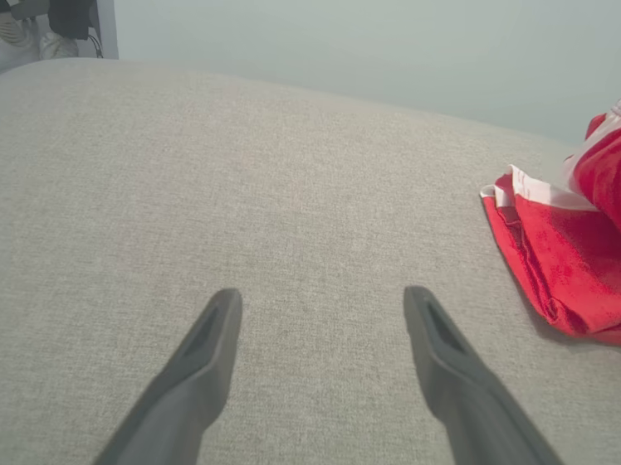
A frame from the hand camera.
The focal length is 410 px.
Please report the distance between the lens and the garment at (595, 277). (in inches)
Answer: About 9.7 inches.
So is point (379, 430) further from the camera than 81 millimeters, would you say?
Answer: Yes.
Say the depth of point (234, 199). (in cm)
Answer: About 27.3 centimeters.
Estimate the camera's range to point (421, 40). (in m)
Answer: About 0.711 meters.
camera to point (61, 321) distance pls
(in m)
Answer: About 0.190 meters.
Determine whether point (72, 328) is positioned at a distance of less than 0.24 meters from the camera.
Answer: Yes.
